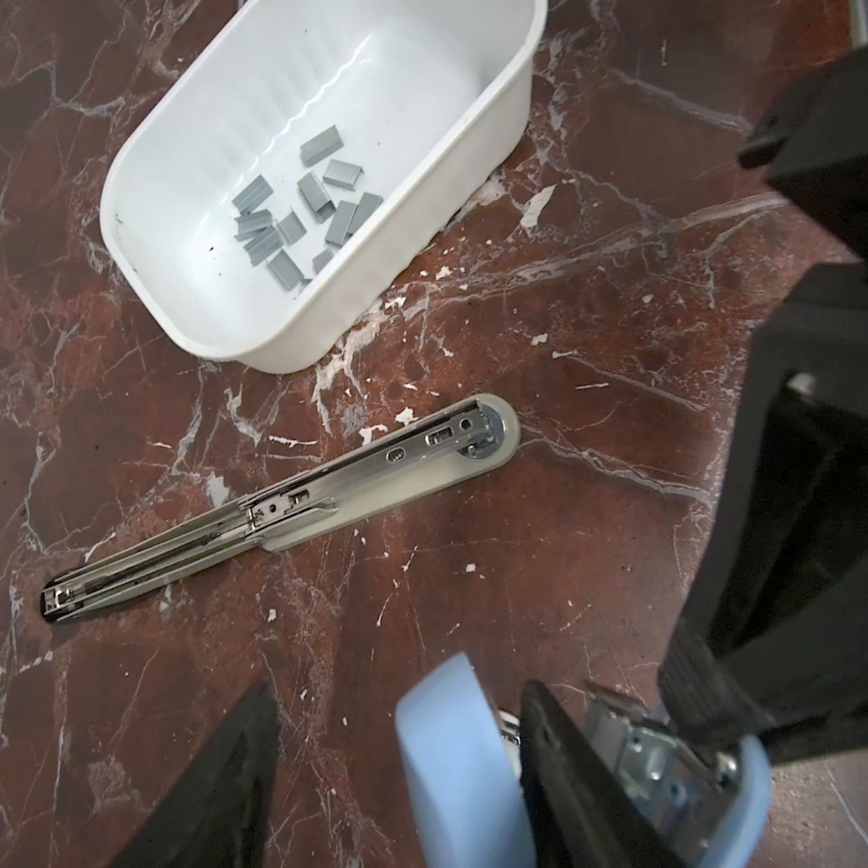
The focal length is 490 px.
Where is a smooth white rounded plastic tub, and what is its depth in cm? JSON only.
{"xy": [415, 74], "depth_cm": 31.0}
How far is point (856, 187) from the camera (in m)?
0.069
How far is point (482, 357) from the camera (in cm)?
26.6
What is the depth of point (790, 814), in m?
0.193
